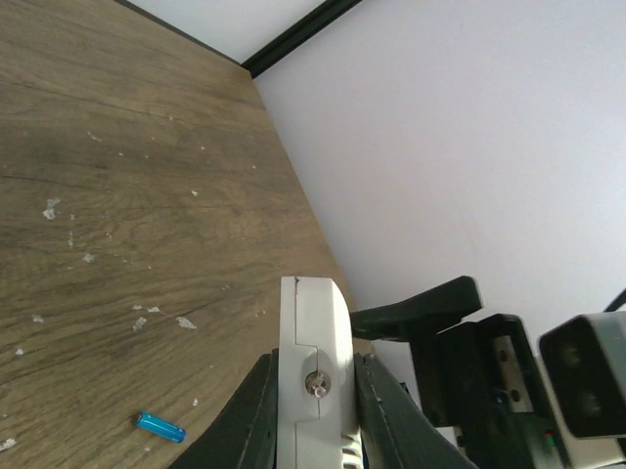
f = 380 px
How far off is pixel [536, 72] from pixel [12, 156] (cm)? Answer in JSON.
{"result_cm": 71.9}
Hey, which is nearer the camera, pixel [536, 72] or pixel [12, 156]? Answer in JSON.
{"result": "pixel [12, 156]"}
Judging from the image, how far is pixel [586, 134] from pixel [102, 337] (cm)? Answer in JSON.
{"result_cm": 72.0}
